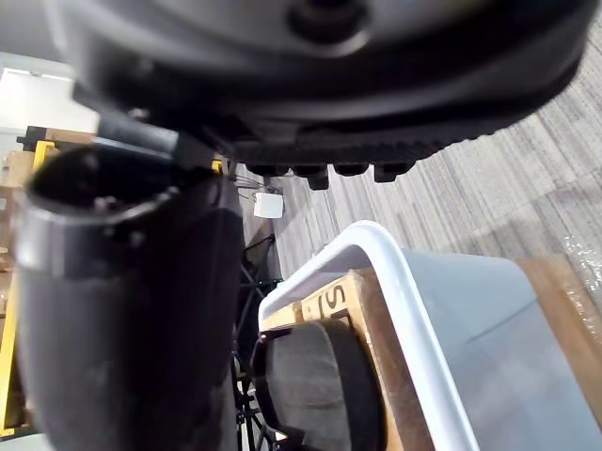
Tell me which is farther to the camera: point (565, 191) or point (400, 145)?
point (565, 191)

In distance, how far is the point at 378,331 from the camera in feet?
0.951

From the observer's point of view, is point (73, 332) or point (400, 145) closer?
point (73, 332)

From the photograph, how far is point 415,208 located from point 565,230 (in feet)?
1.278

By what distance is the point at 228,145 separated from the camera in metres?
0.060

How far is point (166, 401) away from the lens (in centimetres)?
5.4

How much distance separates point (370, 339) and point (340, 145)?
26.5 centimetres

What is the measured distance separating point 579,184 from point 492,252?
22.8 centimetres

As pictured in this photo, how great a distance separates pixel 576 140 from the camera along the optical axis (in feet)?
1.843

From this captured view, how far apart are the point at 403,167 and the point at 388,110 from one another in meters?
0.040

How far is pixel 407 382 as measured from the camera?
272 mm

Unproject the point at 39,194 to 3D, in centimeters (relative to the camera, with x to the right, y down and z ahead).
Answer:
(-4.0, -0.6, 4.2)

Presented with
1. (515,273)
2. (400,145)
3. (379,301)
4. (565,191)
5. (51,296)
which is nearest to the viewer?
(51,296)

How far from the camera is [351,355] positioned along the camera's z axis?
28.8 cm

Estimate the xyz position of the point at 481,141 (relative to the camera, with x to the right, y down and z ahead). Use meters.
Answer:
(0.442, -0.231, 0.728)

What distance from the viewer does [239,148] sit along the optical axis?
0.204ft

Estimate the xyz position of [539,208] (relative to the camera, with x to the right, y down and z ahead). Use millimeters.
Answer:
(506, -53, 624)

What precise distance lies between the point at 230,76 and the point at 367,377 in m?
0.300

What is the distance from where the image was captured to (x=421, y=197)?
2.940 ft

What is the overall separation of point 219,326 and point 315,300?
32.4 centimetres

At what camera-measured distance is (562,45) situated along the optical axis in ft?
0.152

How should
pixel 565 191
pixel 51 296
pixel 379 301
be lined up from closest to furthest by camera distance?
pixel 51 296
pixel 379 301
pixel 565 191

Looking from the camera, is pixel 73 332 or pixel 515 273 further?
pixel 515 273
